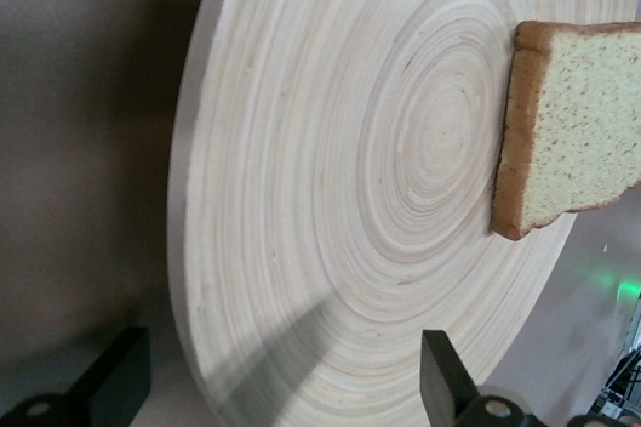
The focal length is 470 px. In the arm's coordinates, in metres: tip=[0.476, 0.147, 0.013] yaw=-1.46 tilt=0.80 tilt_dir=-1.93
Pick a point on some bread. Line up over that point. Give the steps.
Bread: at (596, 90)
Going straight down, the gripper lands at: (286, 340)
Gap right in the picture ≈ 0.194 m
Gap up in the picture ≈ 0.057 m
Picture right, in the arm's axes = (cos(yaw), sin(yaw)) = (cos(-1.46), sin(-1.46)) = (0.111, -0.994)
Picture up, in the arm's axes = (-sin(yaw), cos(yaw)) = (0.994, 0.111)
Move = gap right * picture right + gap up * picture up = 0.194 * (0.111, -0.994) + 0.057 * (0.994, 0.111) = (0.078, -0.187) m
New position = tip + move = (0.476, 0.147) + (0.078, -0.187) = (0.554, -0.040) m
Distance to move = sqrt(0.078^2 + (-0.187)^2) = 0.203 m
Already lined up (within 0.02 m)? 0.203 >= 0.02, so no
